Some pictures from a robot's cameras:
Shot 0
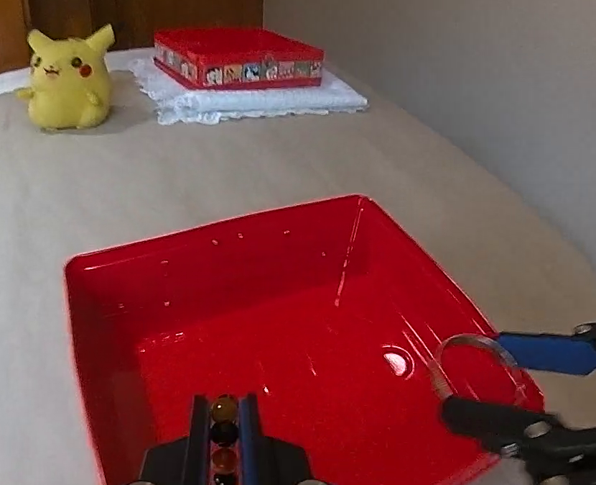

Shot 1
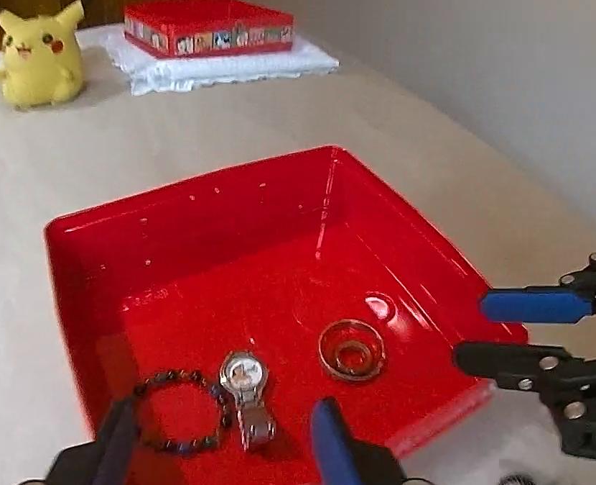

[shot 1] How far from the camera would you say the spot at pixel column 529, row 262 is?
about 40 cm
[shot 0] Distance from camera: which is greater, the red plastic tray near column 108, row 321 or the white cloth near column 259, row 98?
the white cloth
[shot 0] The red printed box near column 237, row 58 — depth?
about 66 cm
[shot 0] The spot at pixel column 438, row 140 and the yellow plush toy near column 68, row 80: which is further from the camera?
the spot at pixel column 438, row 140
